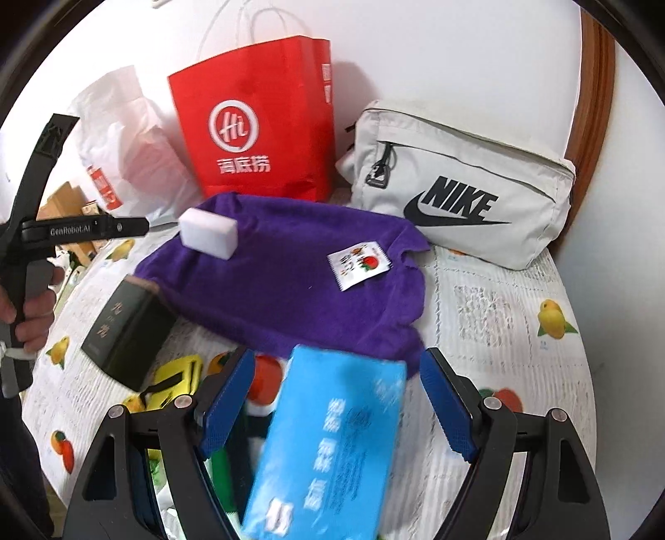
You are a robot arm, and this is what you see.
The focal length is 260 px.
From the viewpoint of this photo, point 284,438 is 145 mm away.
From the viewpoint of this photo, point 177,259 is 310 mm away.
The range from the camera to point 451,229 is 305 mm.
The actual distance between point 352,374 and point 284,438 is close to 66 mm.
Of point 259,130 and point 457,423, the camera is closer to point 457,423.
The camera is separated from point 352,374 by 172 mm.
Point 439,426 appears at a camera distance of 190 mm.
